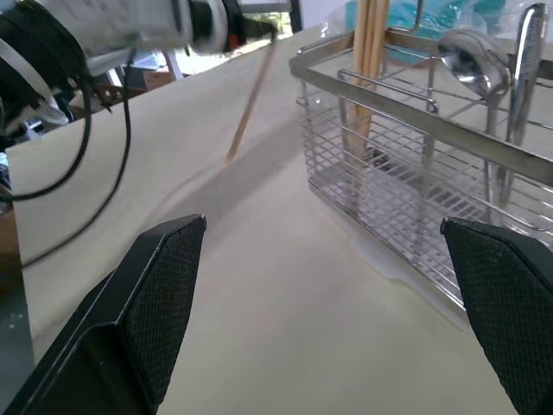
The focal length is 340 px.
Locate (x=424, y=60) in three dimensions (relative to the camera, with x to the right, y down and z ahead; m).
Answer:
(0.110, -0.106, 0.244)

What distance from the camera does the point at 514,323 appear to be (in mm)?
69

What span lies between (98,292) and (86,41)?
26.9cm

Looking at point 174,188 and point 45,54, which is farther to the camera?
point 174,188

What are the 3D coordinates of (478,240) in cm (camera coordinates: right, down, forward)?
(5.1, 0.8, 8.4)

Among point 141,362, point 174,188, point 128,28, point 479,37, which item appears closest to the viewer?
point 141,362

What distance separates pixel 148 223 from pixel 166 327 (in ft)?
1.031

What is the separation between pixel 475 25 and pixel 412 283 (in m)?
0.478

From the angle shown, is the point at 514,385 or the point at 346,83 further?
the point at 346,83

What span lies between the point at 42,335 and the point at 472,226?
0.325 meters

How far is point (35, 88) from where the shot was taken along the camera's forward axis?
0.790ft

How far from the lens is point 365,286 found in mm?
257

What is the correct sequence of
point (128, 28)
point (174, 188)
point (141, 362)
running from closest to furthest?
1. point (141, 362)
2. point (128, 28)
3. point (174, 188)

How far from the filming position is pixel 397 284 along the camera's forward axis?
0.253 metres

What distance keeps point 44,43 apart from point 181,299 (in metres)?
0.250

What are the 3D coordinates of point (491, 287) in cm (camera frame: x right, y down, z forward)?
(5.0, 1.8, 7.7)

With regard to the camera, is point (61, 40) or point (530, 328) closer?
point (530, 328)

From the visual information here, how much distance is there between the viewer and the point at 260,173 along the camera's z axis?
0.401 meters

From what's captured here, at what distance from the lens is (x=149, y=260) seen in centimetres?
6.8

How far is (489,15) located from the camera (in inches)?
21.12

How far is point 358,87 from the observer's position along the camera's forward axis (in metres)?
0.201

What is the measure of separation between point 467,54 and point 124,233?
0.332 meters

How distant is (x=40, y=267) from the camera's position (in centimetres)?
33.9
